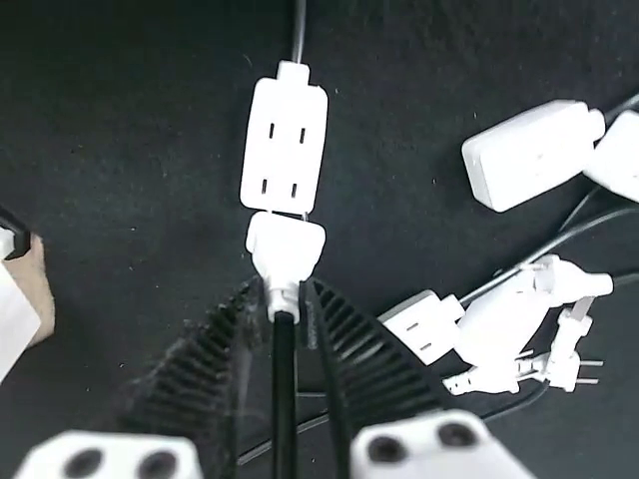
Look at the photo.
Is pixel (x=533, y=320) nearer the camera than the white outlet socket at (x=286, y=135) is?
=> No.
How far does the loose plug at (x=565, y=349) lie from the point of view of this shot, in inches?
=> It's roughly 9.6 in from the lens.
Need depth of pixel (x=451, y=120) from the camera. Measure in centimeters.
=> Roughly 19.6 cm from the viewpoint.
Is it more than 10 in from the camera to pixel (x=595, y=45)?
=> No.
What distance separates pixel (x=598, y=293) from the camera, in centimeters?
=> Roughly 22.4 cm.
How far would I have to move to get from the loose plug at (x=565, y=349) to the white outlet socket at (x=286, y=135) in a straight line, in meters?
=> I'd say 0.189 m.
